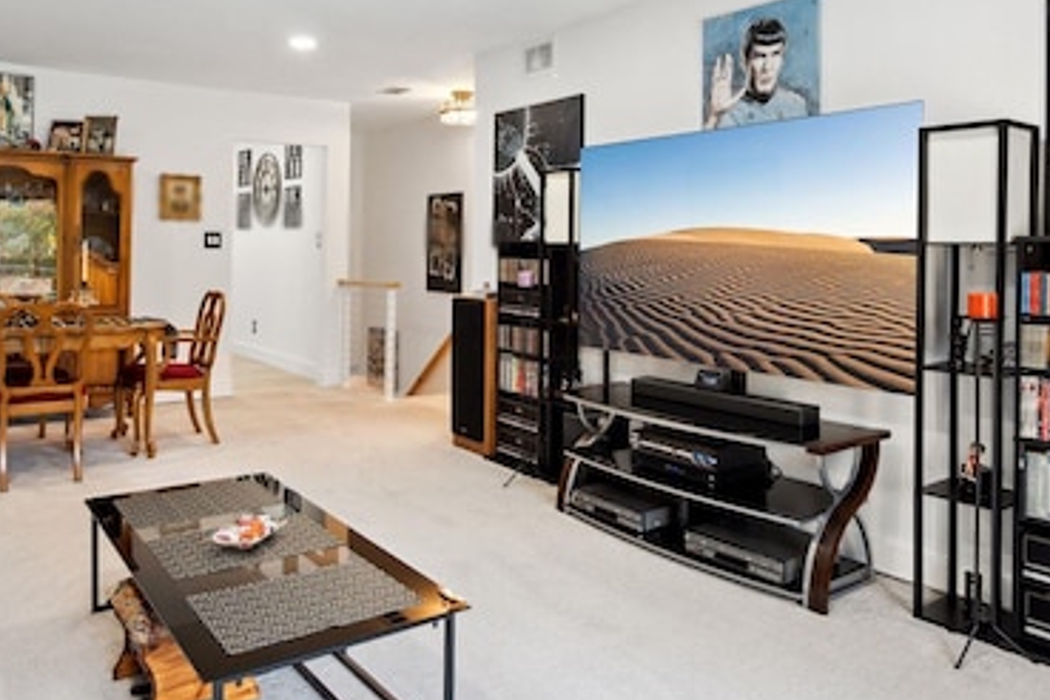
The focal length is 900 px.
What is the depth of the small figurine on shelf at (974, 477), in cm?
294.1
